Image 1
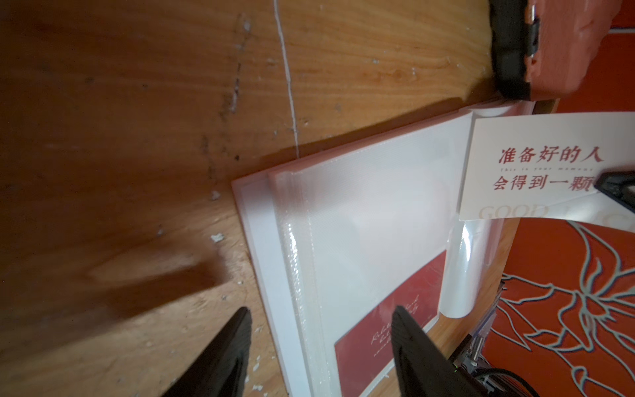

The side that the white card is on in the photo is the right.
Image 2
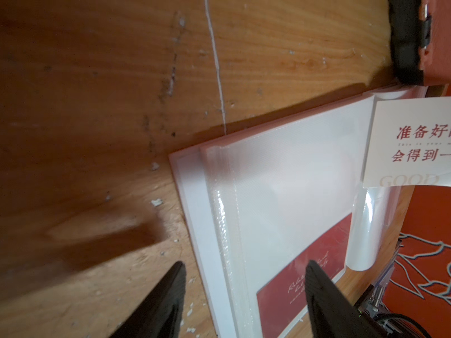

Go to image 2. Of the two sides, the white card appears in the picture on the right.
